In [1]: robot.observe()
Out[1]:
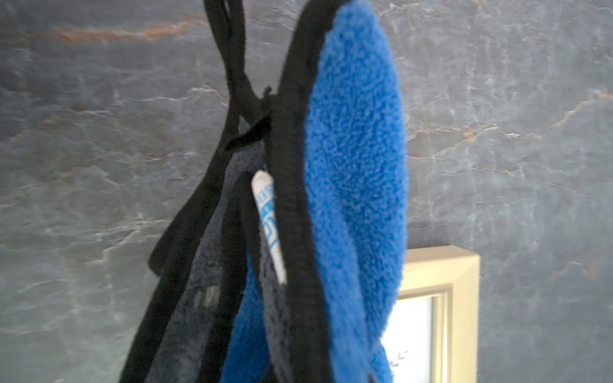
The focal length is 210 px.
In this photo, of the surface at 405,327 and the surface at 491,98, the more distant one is the surface at 491,98.
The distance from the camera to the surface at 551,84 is 171 mm.
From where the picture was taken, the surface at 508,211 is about 164 mm away.
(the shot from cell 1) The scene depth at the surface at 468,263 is 121 mm.
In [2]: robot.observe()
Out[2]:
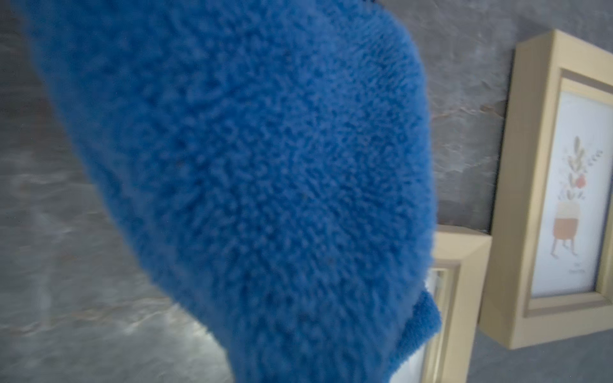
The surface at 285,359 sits 45 mm from the camera.
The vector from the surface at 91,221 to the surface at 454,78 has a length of 209 mm.
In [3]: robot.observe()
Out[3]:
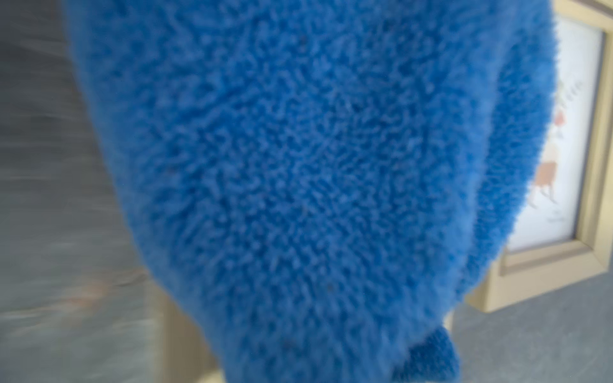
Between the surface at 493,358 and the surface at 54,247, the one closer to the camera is the surface at 54,247.
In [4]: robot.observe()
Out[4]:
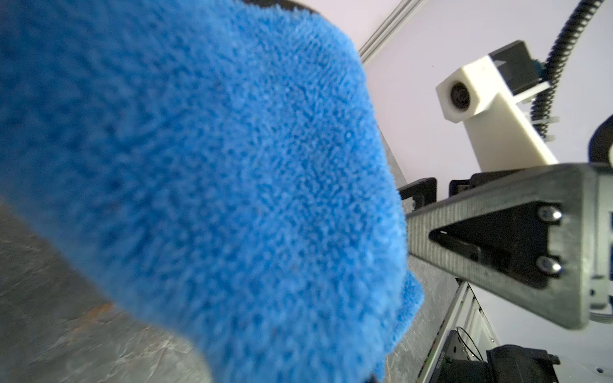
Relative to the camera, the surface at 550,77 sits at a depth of 119 mm.
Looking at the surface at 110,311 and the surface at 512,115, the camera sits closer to the surface at 512,115.
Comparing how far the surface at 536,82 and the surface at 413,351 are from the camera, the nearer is the surface at 536,82.
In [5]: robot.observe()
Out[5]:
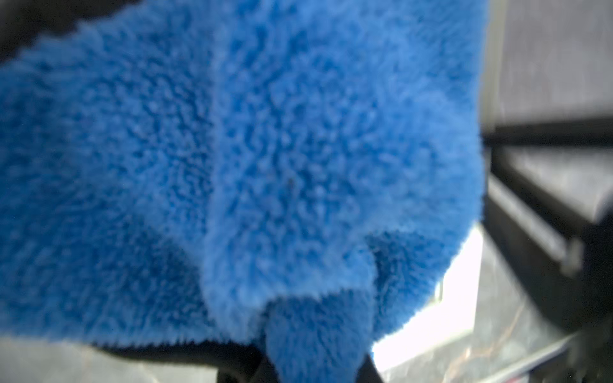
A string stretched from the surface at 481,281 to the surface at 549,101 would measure 116 mm.
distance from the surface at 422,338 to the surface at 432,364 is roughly 30 mm
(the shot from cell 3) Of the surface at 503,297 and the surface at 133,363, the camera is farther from the surface at 503,297.
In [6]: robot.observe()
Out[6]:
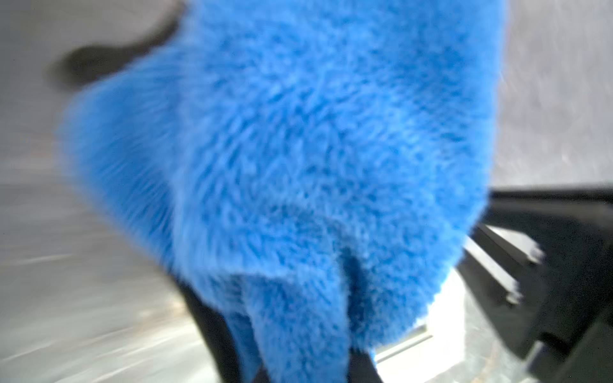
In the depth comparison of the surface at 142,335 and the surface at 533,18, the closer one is the surface at 142,335.
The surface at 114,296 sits 100 mm from the camera.
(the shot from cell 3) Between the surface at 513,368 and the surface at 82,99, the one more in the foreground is the surface at 82,99.
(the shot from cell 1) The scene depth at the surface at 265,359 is 66 mm.
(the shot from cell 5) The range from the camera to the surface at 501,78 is 118 mm.
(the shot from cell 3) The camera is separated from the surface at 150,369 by 97 mm.
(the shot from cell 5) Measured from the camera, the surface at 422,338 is 147 mm away.
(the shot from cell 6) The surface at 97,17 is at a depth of 87 mm.
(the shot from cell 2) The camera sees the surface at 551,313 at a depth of 152 mm.
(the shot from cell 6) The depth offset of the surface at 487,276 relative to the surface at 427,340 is -67 mm.
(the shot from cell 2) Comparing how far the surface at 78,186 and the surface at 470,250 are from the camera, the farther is the surface at 470,250.
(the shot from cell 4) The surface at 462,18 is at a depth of 547 mm.
